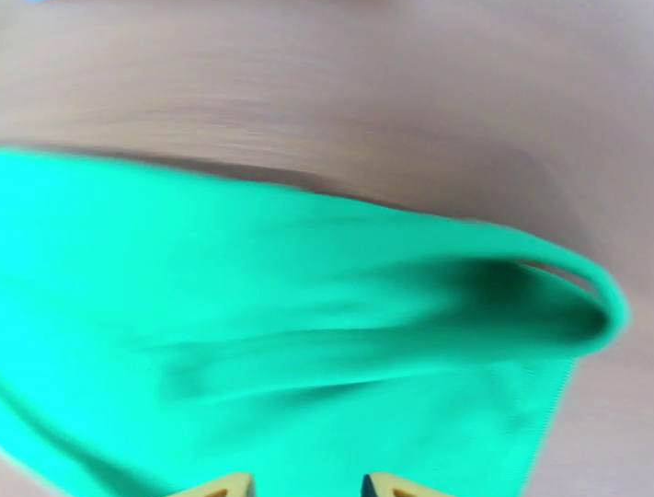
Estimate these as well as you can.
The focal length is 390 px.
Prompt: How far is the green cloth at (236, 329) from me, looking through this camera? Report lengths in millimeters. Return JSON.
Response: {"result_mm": 165}

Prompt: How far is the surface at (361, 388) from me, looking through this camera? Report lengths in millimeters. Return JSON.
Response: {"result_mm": 163}

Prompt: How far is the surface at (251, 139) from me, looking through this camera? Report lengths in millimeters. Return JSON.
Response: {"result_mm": 165}

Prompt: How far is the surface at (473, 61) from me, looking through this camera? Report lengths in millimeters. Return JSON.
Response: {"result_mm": 159}

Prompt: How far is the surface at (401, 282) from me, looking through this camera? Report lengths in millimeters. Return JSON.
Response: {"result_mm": 160}

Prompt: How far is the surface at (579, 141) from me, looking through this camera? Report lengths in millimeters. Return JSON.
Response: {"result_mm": 157}

